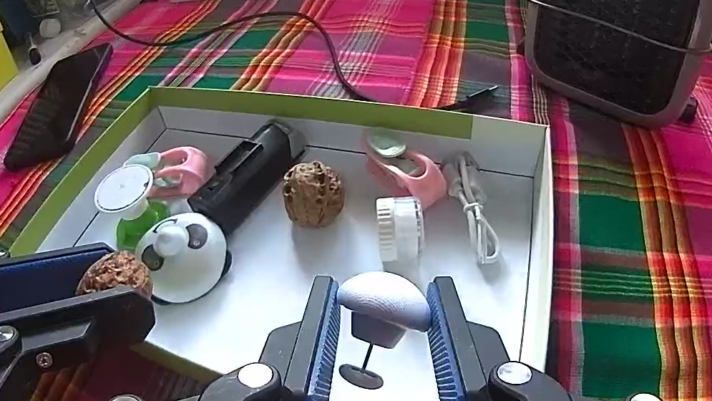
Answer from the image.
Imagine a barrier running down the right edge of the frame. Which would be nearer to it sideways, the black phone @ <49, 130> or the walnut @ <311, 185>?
the walnut
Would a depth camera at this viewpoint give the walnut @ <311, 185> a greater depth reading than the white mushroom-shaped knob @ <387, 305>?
yes
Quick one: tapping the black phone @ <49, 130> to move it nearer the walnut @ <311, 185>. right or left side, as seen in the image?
left
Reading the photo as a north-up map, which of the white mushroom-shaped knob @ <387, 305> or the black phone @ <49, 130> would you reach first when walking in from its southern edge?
the white mushroom-shaped knob
